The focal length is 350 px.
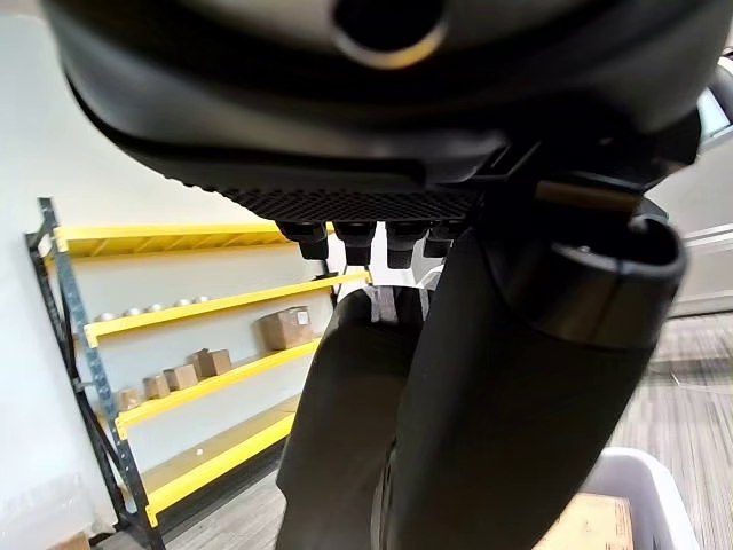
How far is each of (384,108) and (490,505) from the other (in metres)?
0.079

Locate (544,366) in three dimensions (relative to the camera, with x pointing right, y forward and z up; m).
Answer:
(0.027, 0.061, -0.013)

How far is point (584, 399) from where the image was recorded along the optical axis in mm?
63

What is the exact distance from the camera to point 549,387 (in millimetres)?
62

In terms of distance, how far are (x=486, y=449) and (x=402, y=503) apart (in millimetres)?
32

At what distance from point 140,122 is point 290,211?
0.103 ft

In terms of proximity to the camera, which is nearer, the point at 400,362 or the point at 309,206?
the point at 309,206

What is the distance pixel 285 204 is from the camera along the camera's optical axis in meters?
0.076

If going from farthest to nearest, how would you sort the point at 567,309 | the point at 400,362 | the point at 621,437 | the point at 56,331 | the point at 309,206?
the point at 56,331, the point at 621,437, the point at 400,362, the point at 309,206, the point at 567,309

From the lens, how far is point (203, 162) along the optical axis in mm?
61

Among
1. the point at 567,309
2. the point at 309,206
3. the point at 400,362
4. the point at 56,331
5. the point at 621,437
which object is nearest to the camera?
the point at 567,309

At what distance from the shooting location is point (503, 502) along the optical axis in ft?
0.241

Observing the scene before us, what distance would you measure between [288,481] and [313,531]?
2.5 cm

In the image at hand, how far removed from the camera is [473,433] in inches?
2.70

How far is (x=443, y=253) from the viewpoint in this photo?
0.166 m

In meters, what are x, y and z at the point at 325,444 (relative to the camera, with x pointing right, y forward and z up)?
(-0.025, 0.154, -0.068)

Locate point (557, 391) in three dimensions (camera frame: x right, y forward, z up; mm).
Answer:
(30, 62, -18)

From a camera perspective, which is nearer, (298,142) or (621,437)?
(298,142)

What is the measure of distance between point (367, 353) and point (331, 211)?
0.259 feet

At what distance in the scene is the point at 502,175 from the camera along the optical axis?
0.061 meters

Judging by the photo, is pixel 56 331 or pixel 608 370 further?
pixel 56 331

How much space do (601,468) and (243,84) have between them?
724mm

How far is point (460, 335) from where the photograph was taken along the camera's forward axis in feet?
0.226
